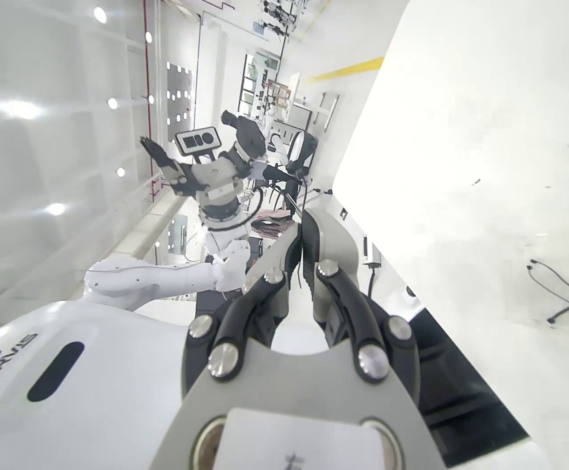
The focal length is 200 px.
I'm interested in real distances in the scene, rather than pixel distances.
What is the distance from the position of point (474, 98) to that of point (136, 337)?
2.263ft

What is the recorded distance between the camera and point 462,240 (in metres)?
0.31

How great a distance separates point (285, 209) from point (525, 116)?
2.03 meters

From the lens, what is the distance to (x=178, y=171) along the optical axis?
0.25 m

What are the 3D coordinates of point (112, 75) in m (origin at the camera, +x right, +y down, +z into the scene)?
(-4.310, -3.272, 4.506)

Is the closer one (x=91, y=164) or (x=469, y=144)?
(x=469, y=144)

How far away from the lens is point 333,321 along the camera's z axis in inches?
3.25

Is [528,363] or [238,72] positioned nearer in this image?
[528,363]

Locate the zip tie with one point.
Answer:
(299, 277)

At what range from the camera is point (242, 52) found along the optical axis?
5.73 metres

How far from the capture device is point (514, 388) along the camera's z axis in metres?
0.22

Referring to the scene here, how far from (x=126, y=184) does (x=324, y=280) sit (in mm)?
7226

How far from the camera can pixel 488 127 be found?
0.986 feet

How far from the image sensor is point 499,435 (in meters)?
0.43

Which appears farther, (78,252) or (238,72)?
(238,72)

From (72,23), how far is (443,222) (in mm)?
6559

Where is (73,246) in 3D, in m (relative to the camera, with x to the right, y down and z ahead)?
(-4.918, 0.580, 4.274)

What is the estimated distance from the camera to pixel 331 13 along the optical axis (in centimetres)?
332.5
